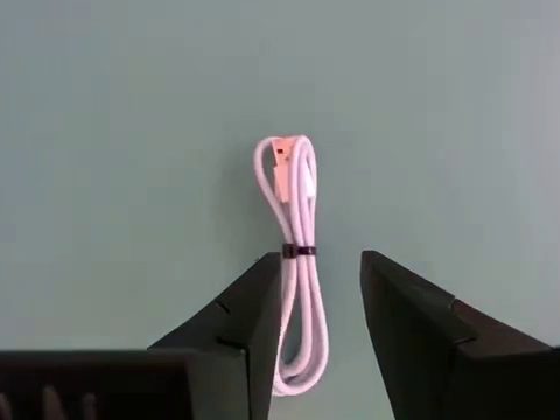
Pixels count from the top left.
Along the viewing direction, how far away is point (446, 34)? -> 7.3 in
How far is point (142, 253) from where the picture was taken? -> 6.9 in
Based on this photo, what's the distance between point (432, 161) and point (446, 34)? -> 2.6 in
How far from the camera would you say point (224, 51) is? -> 7.4 in
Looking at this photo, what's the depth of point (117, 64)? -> 7.5 in
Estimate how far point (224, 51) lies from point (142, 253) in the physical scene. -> 4.2 in
